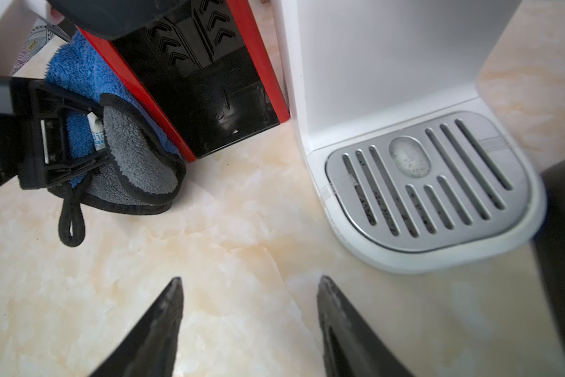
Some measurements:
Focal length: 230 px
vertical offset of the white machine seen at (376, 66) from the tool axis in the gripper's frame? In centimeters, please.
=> Up: 7.2 cm.
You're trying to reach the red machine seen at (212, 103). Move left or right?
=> Left.
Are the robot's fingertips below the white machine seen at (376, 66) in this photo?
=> Yes.
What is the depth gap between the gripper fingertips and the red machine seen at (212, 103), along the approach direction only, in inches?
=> 5.7 in.
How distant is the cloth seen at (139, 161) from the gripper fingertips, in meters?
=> 0.114 m.
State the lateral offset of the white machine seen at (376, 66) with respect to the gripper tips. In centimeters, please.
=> Right: 7.4 cm.
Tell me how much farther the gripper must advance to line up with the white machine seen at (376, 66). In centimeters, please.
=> 8.6 cm.
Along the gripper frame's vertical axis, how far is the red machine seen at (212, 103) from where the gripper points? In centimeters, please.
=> Up: 3.6 cm.
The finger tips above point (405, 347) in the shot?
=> Yes.
